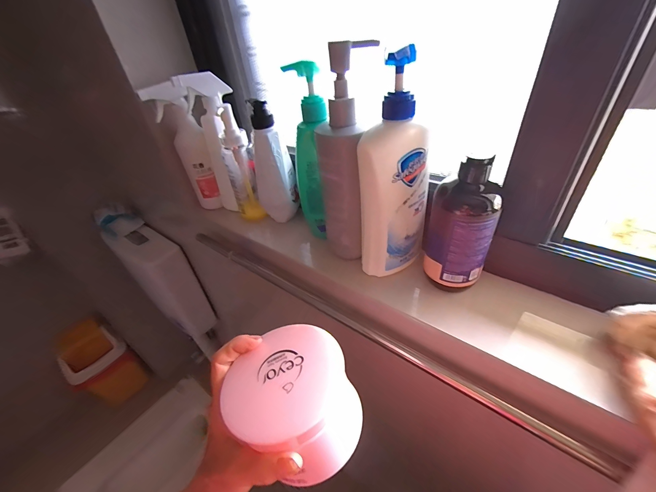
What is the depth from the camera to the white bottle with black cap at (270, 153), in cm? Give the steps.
Edges: (262, 100), (281, 223)
Real size across the view ≈ 21.1 cm
Apparent size = √((281 - 262)² + (223 - 100)²) = 124 px
Focal length ≈ 290 px
Distance from the camera = focal length · real size / apparent size = 290 · 21.1 / 124 = 49.3 cm
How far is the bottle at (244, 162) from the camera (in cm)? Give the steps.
Edges: (224, 103), (253, 220)
Real size across the view ≈ 21.9 cm
Apparent size = √((253 - 224)² + (220 - 103)²) = 121 px
Distance from the camera = focal length · real size / apparent size = 290 · 21.9 / 121 = 52.5 cm
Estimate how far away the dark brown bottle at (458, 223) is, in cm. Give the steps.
Edges: (479, 158), (447, 289)
Real size across the view ≈ 15.7 cm
Apparent size = √((479 - 447)² + (289 - 158)²) = 135 px
Distance from the camera = focal length · real size / apparent size = 290 · 15.7 / 135 = 33.7 cm
